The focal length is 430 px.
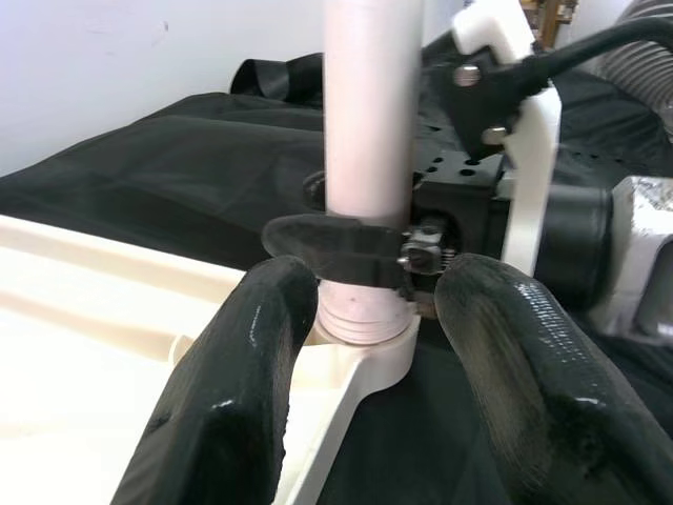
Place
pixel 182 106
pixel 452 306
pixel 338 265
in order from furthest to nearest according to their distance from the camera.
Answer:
pixel 182 106 > pixel 338 265 > pixel 452 306

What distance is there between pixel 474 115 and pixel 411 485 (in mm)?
148

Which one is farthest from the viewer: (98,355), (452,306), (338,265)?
(98,355)

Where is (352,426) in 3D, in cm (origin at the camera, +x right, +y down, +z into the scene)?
(0.6, 8.1, 19.9)

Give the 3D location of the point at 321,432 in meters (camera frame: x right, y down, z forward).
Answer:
(-0.008, 0.075, 0.177)

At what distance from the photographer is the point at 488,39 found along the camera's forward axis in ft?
0.397

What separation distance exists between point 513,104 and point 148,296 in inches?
8.37

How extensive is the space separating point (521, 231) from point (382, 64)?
7.4 centimetres

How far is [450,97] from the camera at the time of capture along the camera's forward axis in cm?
13.4

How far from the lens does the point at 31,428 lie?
0.639 ft

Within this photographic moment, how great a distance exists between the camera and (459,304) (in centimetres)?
8.7

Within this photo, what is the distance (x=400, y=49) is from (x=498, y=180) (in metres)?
0.056

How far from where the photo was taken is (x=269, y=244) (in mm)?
177

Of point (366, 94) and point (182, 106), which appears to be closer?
point (366, 94)

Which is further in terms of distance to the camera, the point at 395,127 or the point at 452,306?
the point at 395,127

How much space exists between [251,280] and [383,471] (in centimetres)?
13.8

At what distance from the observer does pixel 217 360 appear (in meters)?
0.062

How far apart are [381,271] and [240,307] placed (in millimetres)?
93

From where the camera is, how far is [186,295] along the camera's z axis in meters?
0.244

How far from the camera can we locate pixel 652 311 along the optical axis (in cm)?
13.3

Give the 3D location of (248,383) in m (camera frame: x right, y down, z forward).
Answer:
(-0.013, 0.018, 0.060)

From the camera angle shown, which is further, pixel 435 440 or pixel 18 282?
pixel 18 282

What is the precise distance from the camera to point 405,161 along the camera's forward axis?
16.5 cm
